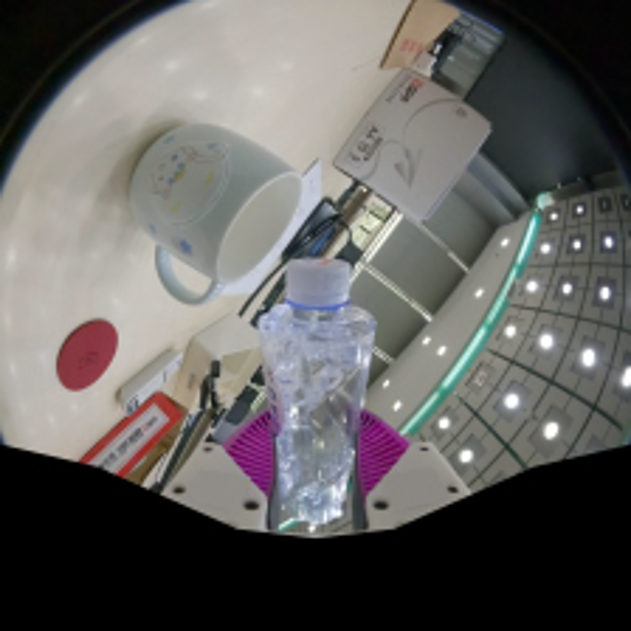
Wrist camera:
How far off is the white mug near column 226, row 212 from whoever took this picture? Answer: 0.10m
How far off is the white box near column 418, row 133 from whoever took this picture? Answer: 0.35m
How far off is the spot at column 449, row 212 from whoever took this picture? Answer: 4.40m
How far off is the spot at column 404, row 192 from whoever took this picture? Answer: 0.42m
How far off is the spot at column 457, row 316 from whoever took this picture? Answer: 3.99m
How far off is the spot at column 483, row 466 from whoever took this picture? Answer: 1.53m
